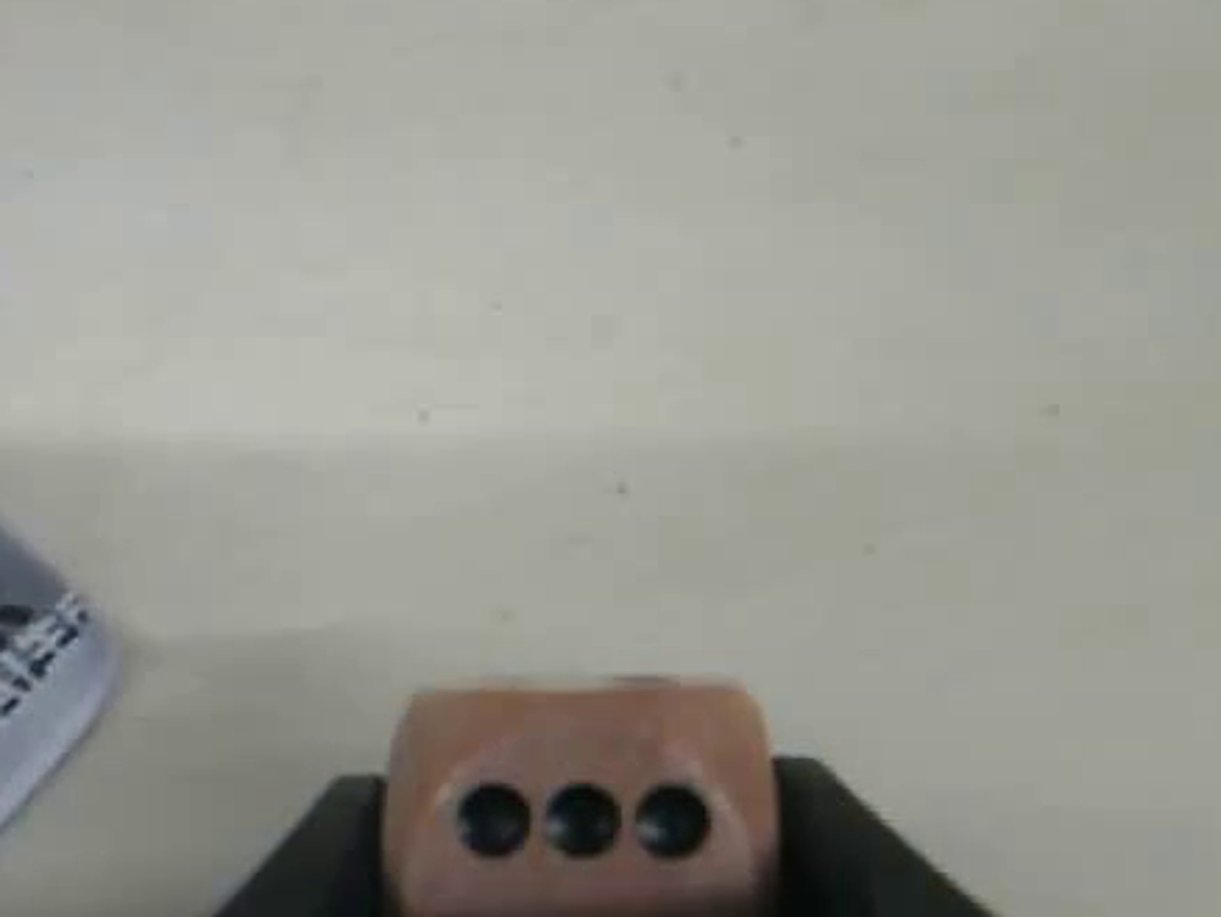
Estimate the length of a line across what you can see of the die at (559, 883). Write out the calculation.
Real size ≈ 3.0 cm
Edges: (386, 883), (776, 883)
Size in pixels = 776 - 386 = 390 px
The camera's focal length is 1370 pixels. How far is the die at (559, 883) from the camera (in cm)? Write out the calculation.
Distance = focal length * real size / size in pixels = 1370 * 3.0 / 390 = 10.5 cm
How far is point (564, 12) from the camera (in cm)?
20.0
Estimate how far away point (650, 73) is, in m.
0.20
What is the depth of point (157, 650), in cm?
18.5
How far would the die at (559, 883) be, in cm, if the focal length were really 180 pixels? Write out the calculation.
Distance = focal length * real size / size in pixels = 180 * 3.0 / 390 = 1.4 cm
